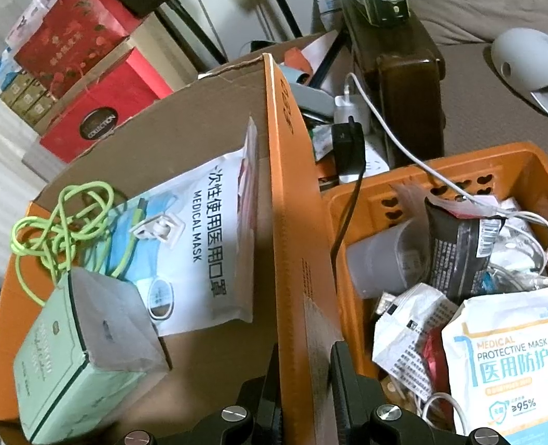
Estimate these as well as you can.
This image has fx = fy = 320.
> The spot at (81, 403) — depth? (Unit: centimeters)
14.9 centimeters
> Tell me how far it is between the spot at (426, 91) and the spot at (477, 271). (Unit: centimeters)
22.6 centimeters
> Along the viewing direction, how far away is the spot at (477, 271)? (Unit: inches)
8.2 inches
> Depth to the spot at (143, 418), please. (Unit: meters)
0.188 meters
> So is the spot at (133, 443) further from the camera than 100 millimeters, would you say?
No
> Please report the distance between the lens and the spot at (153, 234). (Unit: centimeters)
24.9 centimeters
